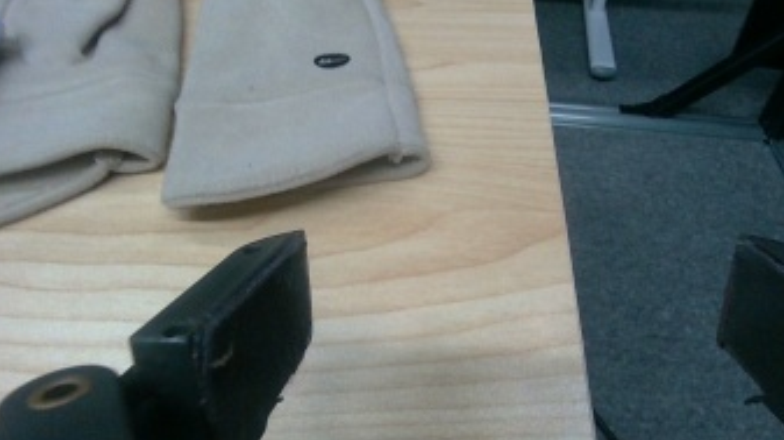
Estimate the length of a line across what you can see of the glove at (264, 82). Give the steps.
True size ≈ 9.0 cm
Edge pixels: (184, 82), (408, 82)
Size in the image = 408 - 184 = 224 px
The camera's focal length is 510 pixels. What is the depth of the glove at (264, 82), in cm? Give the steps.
Depth = focal length * true size / size in the image = 510 * 9.0 / 224 = 20.5 cm
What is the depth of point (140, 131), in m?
0.183
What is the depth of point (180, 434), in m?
0.063
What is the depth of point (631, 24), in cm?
159.5
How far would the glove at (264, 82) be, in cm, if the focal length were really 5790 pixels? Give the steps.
Depth = focal length * true size / size in the image = 5790 * 9.0 / 224 = 232.6 cm
